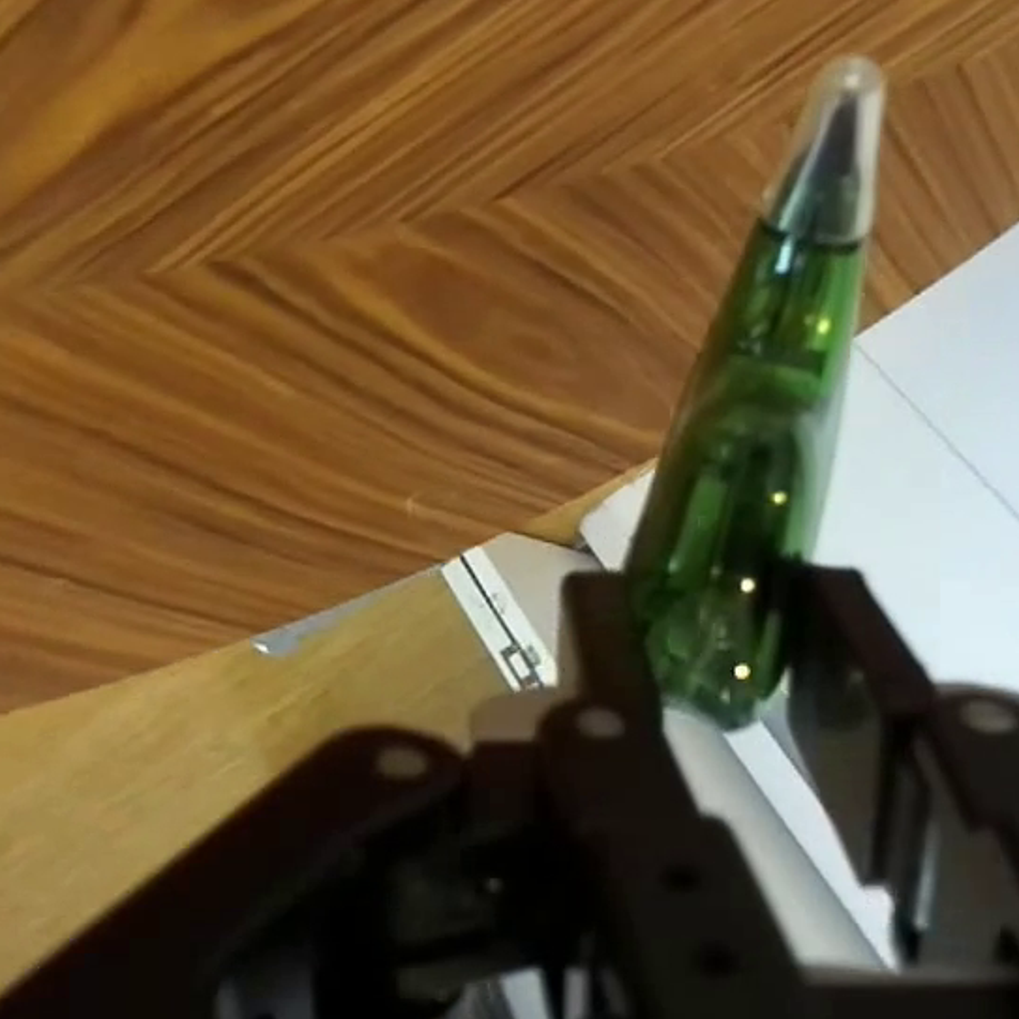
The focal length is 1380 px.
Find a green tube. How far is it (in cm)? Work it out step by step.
Position in the image: (747, 458)
Opposite edges: (693, 368), (839, 404)
Apparent span = sqrt((839 - 693)^2 + (404 - 368)^2) = 150 px
True span ≈ 1.8 cm
Depth = focal length * true span / apparent span = 1380 * 1.8 / 150 = 16.6 cm
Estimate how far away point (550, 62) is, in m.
0.36
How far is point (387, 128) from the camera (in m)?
0.35
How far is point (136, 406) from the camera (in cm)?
38.5
